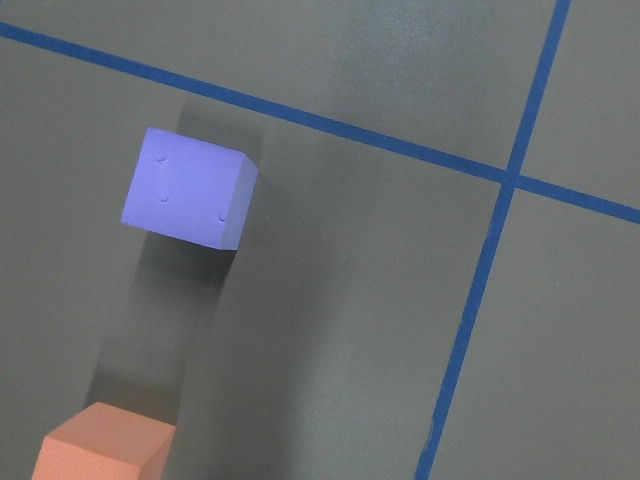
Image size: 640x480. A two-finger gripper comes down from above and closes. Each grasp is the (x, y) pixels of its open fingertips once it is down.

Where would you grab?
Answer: [[172, 248], [216, 137]]

